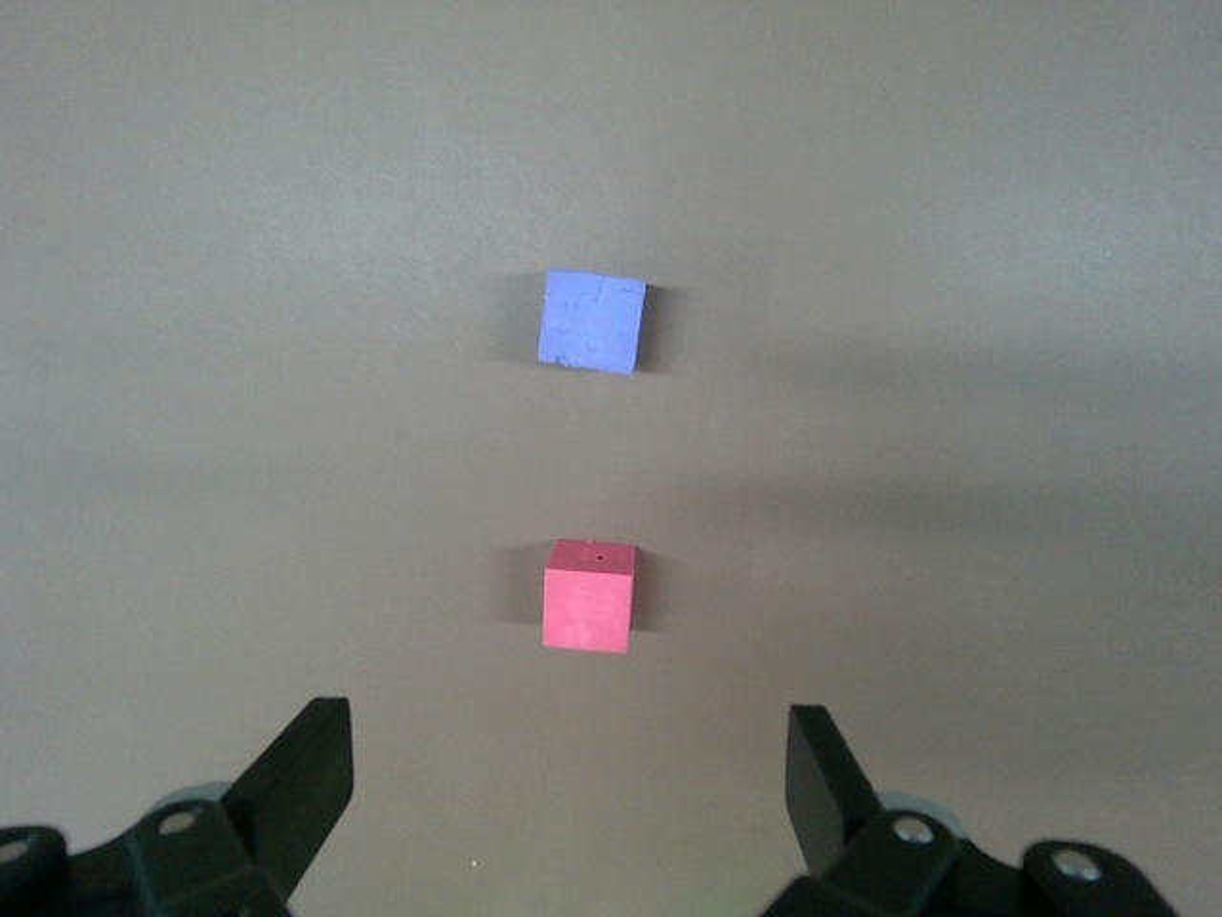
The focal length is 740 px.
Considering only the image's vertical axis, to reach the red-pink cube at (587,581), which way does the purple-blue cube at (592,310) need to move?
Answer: Down.
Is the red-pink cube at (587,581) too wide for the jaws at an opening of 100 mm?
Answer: No.
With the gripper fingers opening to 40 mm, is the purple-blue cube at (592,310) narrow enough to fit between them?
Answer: No.
